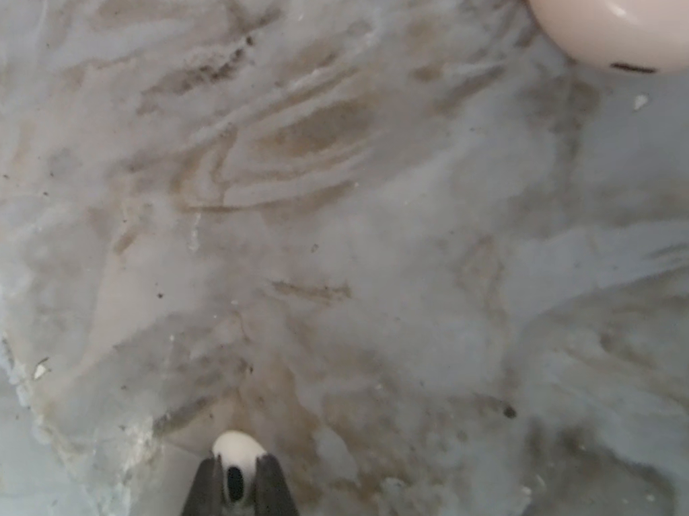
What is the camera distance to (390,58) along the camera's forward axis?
112mm

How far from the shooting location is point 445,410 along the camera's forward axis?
11.7cm

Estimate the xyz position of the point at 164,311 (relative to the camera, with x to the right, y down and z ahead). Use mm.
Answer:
(-45, 12, 105)

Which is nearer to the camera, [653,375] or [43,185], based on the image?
[43,185]

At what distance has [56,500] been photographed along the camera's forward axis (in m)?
0.103

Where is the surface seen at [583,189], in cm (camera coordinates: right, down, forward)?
(5.3, -1.6, 12.0)

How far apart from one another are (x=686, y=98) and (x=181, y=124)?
11.7 centimetres

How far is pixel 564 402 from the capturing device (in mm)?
121

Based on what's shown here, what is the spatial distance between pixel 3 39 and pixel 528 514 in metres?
0.167

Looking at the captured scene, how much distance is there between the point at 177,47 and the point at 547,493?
0.132 m

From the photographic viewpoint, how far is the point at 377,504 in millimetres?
115

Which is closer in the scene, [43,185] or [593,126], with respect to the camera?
[43,185]

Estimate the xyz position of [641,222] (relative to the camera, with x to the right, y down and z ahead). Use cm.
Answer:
(6.5, -0.8, 12.2)

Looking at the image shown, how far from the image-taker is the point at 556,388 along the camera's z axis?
12.0cm

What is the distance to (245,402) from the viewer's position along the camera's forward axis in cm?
10.9

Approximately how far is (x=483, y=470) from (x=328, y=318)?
4.8cm

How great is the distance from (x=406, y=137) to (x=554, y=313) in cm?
5.1

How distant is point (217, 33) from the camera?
105 millimetres

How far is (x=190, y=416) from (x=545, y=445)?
82 millimetres

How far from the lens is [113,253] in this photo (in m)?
0.103
